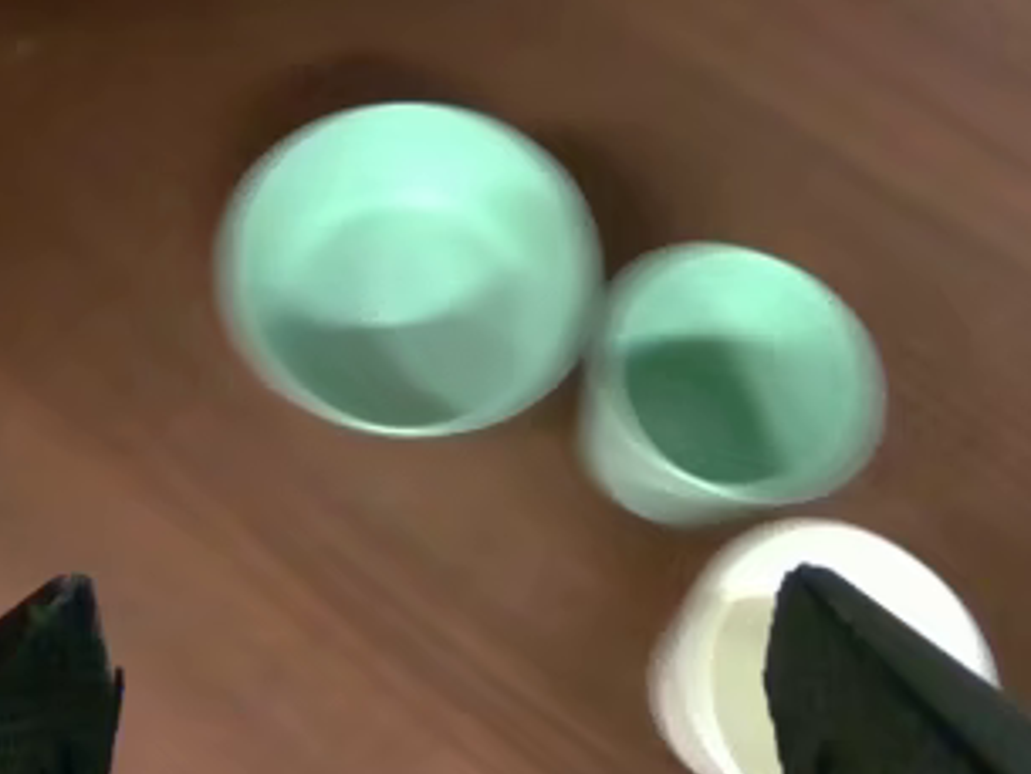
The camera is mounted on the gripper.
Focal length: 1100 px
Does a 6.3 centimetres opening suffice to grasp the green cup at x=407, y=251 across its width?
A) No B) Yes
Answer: A)
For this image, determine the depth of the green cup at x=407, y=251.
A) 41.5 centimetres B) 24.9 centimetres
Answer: A)
